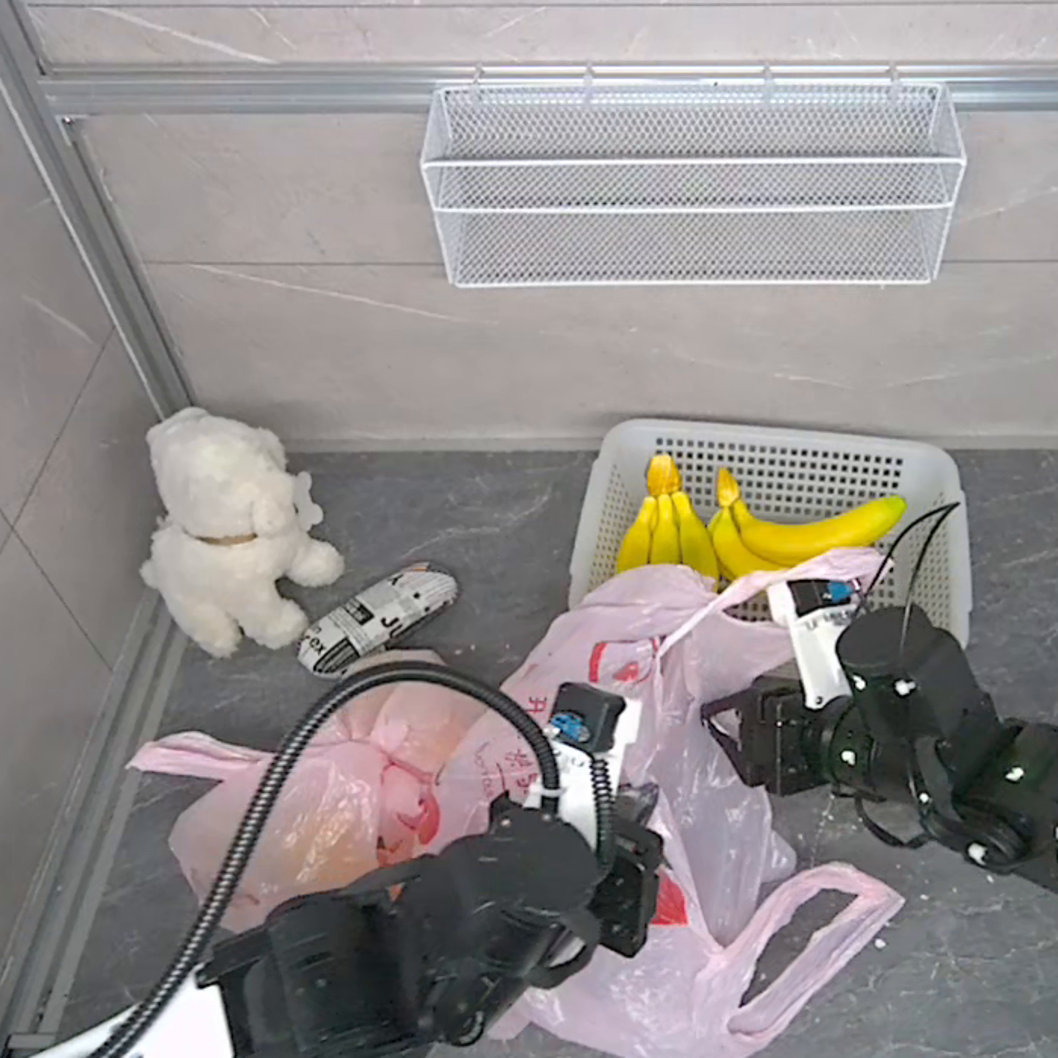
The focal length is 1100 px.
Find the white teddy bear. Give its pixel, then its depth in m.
(233, 554), 0.994 m
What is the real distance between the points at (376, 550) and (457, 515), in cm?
9.2
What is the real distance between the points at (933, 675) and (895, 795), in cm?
10.5
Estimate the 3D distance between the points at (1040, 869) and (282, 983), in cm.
38.4
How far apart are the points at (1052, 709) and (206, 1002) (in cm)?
77.9
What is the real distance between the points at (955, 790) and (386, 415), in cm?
84.8
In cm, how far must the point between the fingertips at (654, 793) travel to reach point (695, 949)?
11.7
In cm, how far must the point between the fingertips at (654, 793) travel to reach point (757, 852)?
13.0
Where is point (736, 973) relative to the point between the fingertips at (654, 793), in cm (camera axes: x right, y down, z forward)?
5.3, 12.1, 2.0
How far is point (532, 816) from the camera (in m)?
0.509
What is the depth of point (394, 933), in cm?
51.6
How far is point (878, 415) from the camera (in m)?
1.245
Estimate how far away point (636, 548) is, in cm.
106.1
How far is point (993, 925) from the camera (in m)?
0.893
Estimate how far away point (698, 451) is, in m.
1.116
